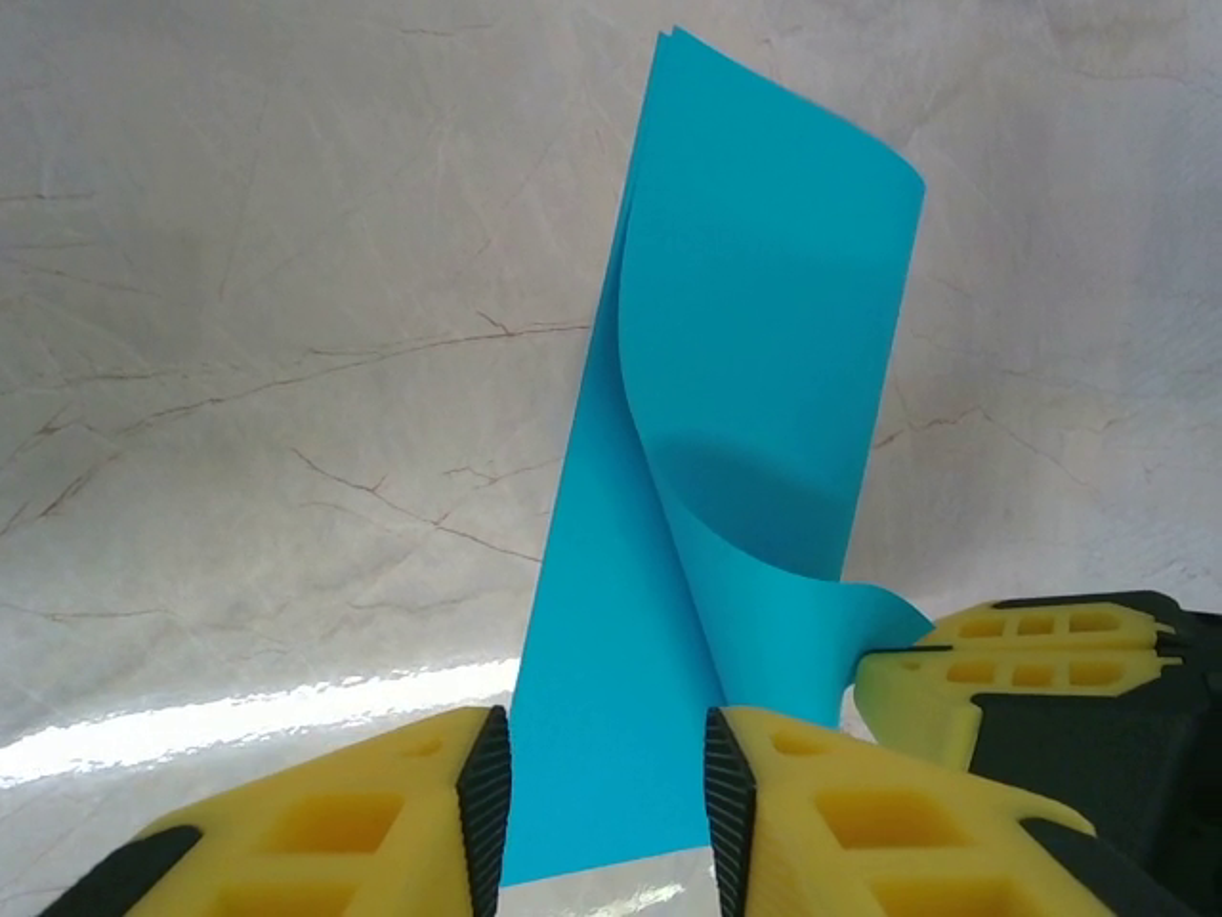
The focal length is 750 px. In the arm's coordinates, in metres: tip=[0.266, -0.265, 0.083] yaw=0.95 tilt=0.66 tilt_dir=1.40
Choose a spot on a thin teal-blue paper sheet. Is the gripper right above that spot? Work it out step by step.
Thin teal-blue paper sheet: pixel (690, 597)
Going straight down, the gripper lands at: (410, 594)
Gap right in the picture: about 0.070 m
Gap up in the picture: about -0.015 m
Picture right, in the arm's axes = (cos(yaw), sin(yaw)) = (cos(0.95), sin(0.95)) = (0.582, 0.813)
Picture up, in the arm's axes = (-sin(yaw), cos(yaw)) = (-0.813, 0.582)
Move = gap right * picture right + gap up * picture up = 0.070 * (0.582, 0.813) + (-0.015) * (-0.813, 0.582) = (0.053, 0.048) m
Target = tip + move = (0.266, -0.265) + (0.053, 0.048) = (0.319, -0.217) m
Distance to move = sqrt(0.053^2 + 0.048^2) = 0.072 m
Lined up (within 0.02 m)? 0.072 >= 0.02, so no
